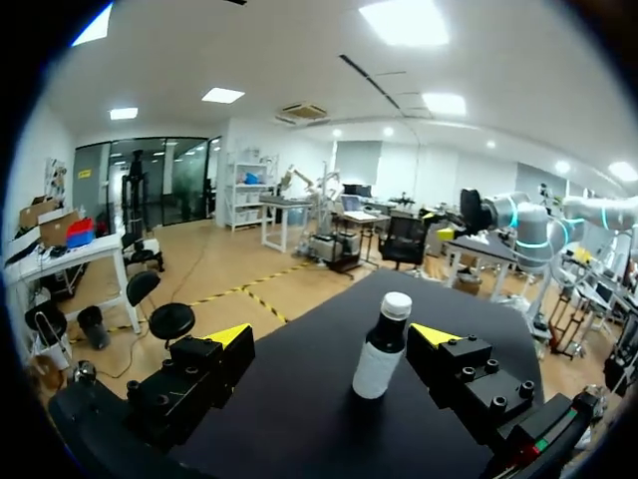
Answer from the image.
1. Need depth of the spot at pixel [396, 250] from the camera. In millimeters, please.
2415 millimeters or so.
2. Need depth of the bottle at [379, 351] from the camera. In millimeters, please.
263 millimeters or so.
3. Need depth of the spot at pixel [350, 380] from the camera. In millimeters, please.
351 millimeters or so.
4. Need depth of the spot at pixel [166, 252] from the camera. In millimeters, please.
2640 millimeters or so.
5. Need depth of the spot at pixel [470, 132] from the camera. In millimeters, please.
2689 millimeters or so.
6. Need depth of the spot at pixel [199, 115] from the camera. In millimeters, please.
3234 millimeters or so.
